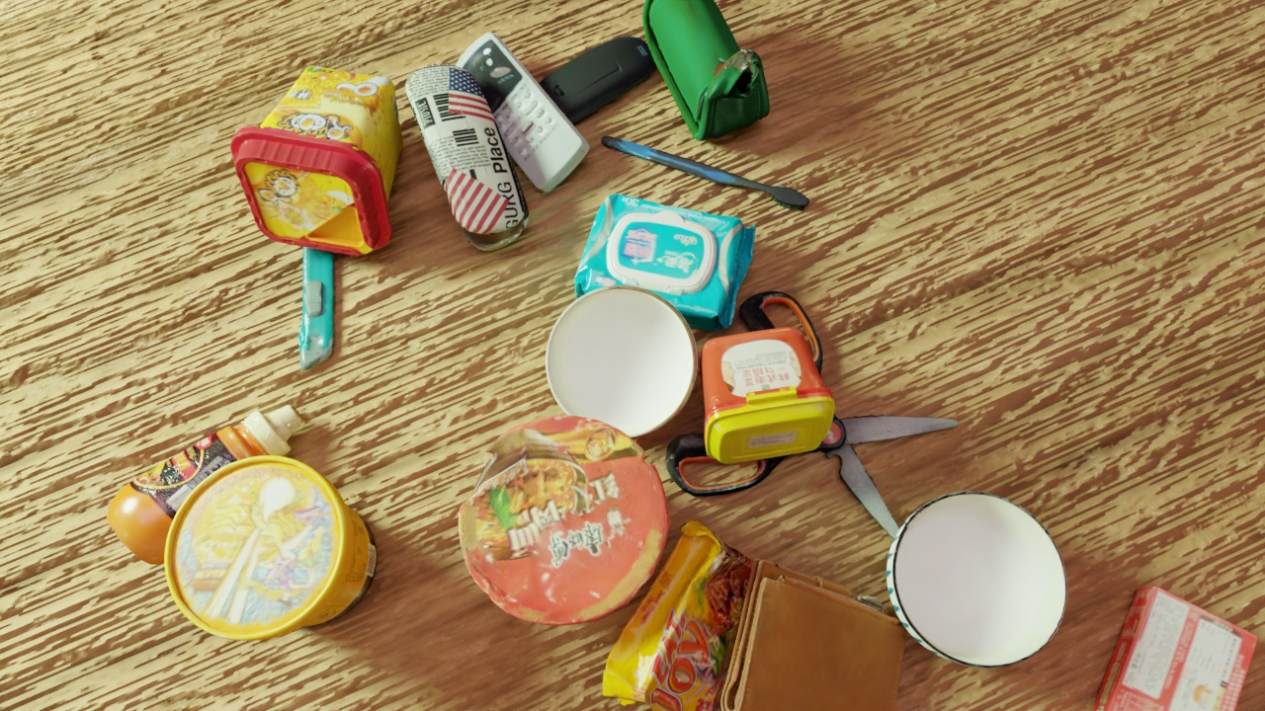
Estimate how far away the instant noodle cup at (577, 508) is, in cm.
63.7
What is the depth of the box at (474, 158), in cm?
74.7
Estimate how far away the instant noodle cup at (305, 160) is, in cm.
73.9
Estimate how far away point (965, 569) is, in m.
0.604
